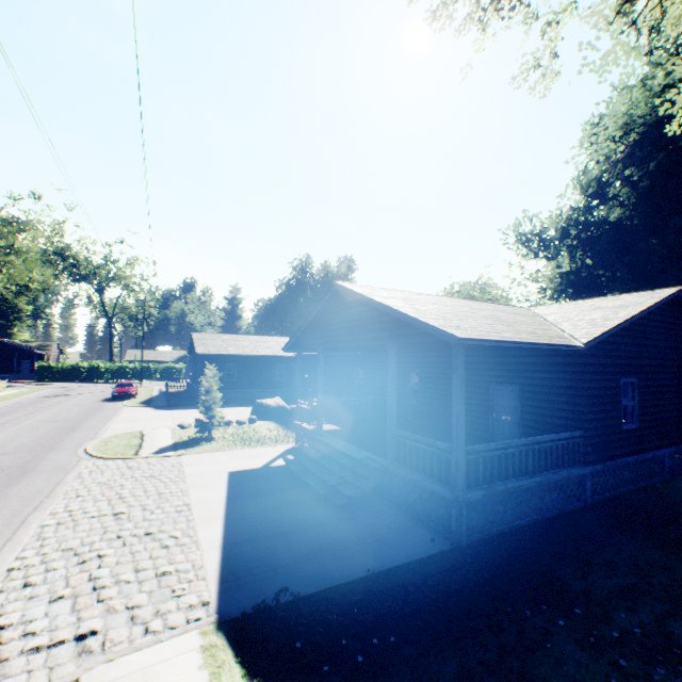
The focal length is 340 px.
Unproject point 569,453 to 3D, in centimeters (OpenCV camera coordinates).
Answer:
(642, 316, 957)

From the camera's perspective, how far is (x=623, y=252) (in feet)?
73.5

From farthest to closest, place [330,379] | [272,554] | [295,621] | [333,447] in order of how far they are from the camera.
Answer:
1. [330,379]
2. [333,447]
3. [272,554]
4. [295,621]

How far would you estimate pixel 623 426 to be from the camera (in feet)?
35.8

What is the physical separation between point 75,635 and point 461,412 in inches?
293

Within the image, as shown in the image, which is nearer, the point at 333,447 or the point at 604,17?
the point at 604,17

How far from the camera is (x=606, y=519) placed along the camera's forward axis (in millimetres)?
8844

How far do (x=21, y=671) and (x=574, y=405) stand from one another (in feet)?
41.1

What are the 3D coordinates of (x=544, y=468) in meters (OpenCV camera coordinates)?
(5.83, 3.66, 9.79)

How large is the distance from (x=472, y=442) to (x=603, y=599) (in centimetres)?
704

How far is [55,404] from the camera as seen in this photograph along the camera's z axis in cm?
2827

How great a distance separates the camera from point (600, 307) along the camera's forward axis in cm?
1242

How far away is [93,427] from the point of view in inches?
747

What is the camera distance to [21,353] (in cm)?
5953

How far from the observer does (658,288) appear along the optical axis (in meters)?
23.3

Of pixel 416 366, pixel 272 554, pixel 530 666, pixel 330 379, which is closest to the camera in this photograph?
pixel 530 666

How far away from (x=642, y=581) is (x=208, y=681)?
296 inches

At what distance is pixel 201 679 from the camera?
4129 millimetres

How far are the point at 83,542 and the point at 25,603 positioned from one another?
5.87 feet

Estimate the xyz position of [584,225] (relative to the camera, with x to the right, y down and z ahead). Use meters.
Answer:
(18.39, -8.73, 25.75)

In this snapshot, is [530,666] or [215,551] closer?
[530,666]

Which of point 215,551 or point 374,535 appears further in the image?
point 374,535

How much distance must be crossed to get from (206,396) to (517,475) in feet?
47.1
